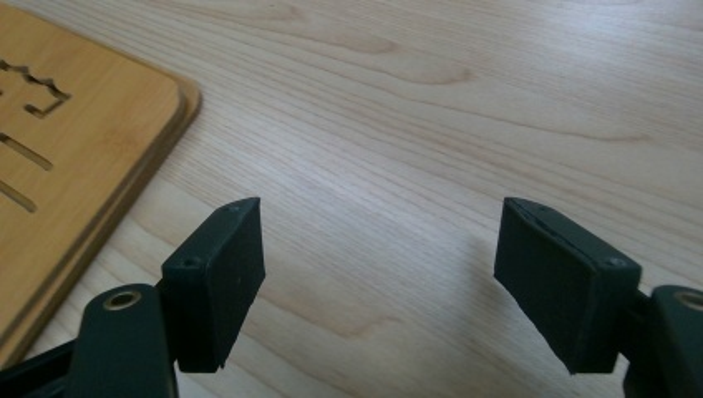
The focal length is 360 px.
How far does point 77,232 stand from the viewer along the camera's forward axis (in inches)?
4.97

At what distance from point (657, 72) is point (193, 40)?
0.191 m

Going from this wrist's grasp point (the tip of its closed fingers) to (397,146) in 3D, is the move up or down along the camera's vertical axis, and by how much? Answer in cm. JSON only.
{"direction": "up", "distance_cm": 2.6}

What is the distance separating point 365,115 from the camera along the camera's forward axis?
140mm

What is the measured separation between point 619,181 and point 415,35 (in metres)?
0.094

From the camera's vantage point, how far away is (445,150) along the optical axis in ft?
0.430

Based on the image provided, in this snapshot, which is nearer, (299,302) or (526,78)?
(299,302)

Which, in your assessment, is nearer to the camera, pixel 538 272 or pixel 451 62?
pixel 538 272

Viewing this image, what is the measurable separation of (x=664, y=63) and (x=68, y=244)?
0.225 m

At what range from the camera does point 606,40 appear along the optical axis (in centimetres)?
14.0

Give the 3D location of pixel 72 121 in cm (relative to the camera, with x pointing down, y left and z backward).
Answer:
(-3.1, 11.3, -14.5)

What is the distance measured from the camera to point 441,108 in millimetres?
137

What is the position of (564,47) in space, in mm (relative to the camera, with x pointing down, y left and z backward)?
(-60, -84, -141)

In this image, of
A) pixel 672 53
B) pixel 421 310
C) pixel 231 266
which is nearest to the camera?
pixel 231 266

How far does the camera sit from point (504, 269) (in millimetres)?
90

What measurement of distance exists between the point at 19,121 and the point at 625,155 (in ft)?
0.768

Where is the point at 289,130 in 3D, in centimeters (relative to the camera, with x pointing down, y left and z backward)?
(-2.7, 2.4, -14.2)

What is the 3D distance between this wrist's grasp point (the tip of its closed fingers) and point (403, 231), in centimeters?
1.4

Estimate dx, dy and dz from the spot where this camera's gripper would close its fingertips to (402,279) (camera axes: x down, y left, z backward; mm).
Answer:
(20, -8, -4)

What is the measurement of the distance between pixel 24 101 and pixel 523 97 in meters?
0.205

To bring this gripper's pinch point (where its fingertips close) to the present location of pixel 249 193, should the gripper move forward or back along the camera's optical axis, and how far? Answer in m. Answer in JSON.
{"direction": "forward", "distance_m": 0.021}

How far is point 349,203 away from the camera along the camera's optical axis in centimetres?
12.8

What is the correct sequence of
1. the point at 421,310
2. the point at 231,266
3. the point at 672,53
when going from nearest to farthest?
1. the point at 231,266
2. the point at 421,310
3. the point at 672,53

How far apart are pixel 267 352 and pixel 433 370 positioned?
51mm

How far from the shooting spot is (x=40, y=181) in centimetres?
13.7

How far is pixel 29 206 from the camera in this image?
13.3cm

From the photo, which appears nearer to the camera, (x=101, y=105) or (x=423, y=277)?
(x=423, y=277)
